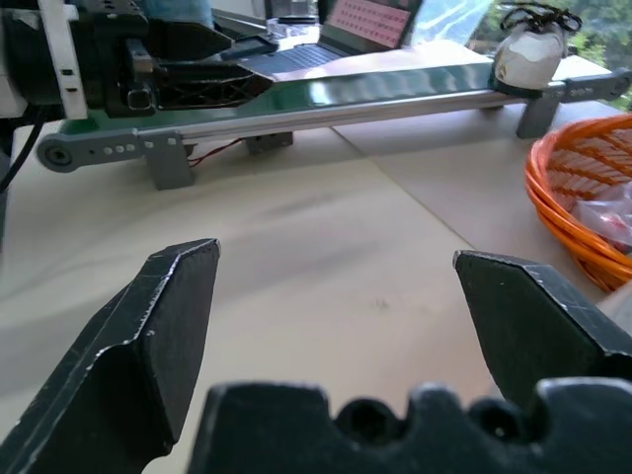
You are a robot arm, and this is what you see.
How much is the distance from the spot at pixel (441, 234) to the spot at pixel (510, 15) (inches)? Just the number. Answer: 11.1
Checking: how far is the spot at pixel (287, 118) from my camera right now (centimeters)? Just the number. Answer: 40.2
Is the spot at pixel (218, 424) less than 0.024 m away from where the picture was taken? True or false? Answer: False.
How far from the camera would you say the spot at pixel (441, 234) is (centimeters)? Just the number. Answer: 34.5
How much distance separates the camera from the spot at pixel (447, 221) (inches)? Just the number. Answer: 14.0
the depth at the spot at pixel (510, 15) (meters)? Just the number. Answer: 0.431
